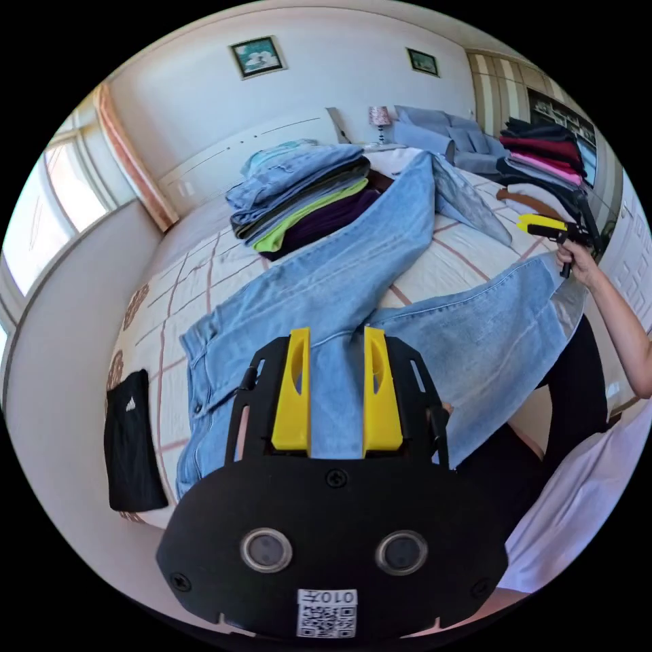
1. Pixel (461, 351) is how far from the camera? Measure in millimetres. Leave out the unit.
268
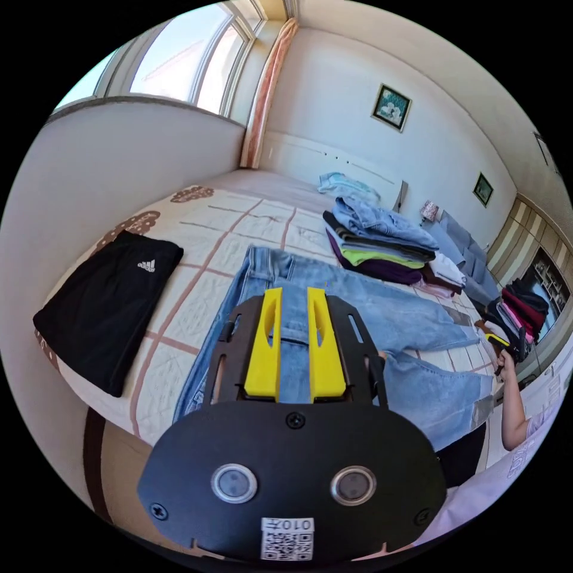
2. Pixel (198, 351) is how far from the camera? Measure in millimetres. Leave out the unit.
251
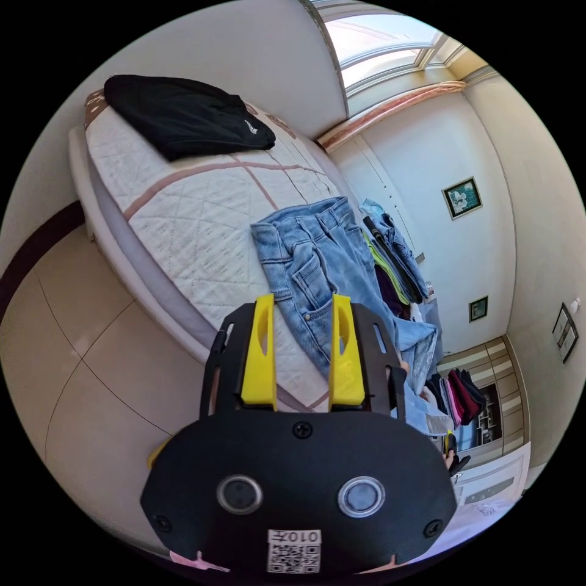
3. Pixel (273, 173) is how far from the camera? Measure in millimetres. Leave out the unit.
333
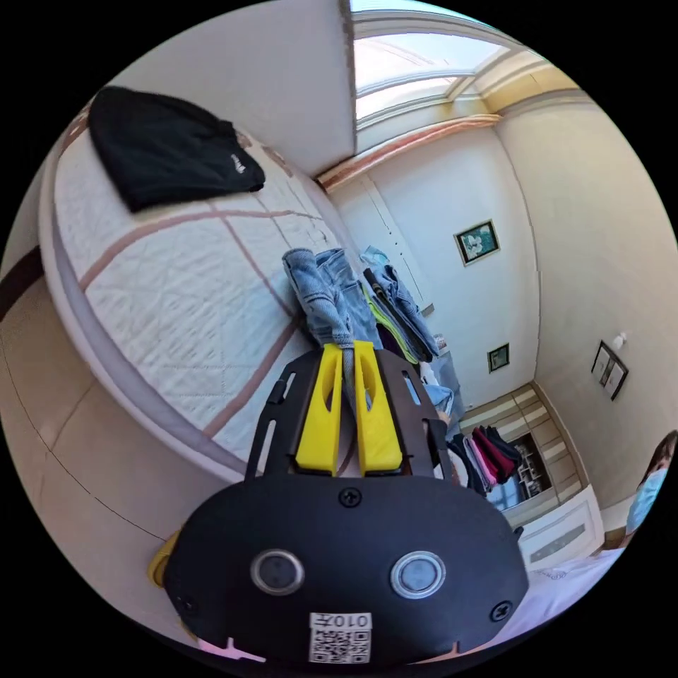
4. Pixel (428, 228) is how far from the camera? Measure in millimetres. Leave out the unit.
2163
